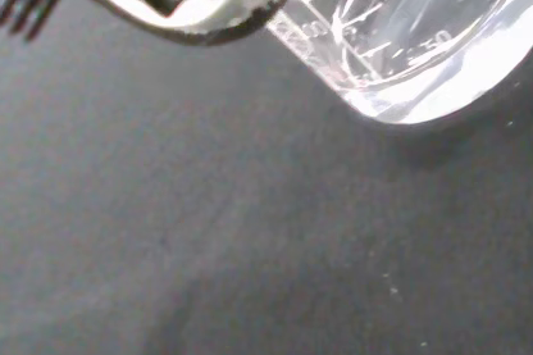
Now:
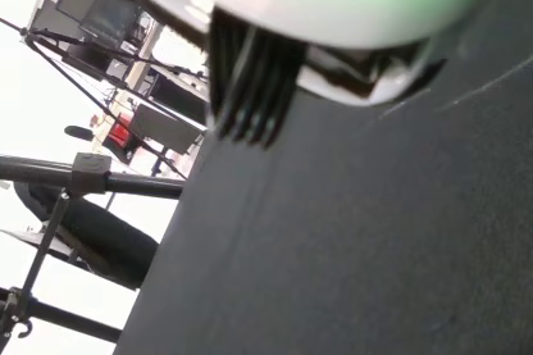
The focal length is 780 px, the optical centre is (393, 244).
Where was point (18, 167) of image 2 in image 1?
out of view
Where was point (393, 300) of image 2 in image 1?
[116, 212]
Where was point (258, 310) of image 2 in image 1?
out of view
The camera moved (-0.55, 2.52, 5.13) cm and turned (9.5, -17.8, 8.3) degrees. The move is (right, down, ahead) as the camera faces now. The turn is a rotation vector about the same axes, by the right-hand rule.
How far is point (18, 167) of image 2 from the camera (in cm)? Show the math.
In image 1: out of view, so can't triangulate
Depth by eye ≈ 75.0 cm
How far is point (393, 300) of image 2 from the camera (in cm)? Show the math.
In image 1: (116, 212)
Lens distortion: small
Without the rotation = (116, 212) rotated by (-9.5, 17.8, -8.3) degrees = (375, 362)
Shift in y = 362 - 300 = 62 px
Pixels from centre = 362 - 244 = 118 px
Depth = (focal length * move down - pixels from centre * move ahead) / shift = (780 * 2.52 - 118 * 5.13) / 62 = (1965.6 - 605.34) / 62 = 1360.26 / 62 = 21.9 cm
